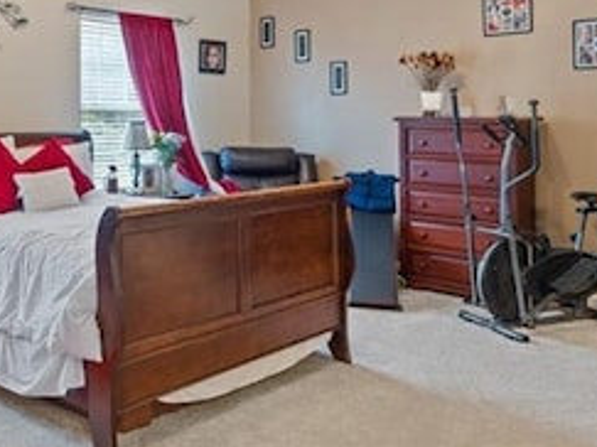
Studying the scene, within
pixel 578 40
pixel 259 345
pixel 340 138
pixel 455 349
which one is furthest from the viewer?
pixel 340 138

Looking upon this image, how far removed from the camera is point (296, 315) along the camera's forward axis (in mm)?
3773

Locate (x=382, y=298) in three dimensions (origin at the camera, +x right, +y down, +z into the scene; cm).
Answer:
(52, 47, 521)

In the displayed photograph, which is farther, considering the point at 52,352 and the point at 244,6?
the point at 244,6

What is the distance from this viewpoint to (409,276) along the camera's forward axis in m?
5.86

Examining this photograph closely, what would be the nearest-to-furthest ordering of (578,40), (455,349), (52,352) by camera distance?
(52,352)
(455,349)
(578,40)

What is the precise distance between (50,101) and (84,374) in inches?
108

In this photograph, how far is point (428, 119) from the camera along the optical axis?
18.1 feet

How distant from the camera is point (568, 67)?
5.29m

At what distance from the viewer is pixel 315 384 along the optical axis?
3762 millimetres

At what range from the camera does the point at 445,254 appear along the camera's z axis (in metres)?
5.62

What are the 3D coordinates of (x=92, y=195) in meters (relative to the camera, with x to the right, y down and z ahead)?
(-1.40, -0.19, 4.73)

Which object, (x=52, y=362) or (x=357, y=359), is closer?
(x=52, y=362)

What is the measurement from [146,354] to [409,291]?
314 cm

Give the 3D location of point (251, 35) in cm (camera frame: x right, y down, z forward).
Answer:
(-46, -180, 677)

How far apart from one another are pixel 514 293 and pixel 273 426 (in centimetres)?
224

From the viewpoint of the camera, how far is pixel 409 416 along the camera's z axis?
346 centimetres

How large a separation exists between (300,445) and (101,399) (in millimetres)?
816

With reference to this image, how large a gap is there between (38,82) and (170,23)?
1417mm

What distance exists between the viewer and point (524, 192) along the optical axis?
212 inches

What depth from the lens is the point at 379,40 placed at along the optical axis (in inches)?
237

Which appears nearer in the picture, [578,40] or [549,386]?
[549,386]

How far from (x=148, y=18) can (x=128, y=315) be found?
3.46 metres
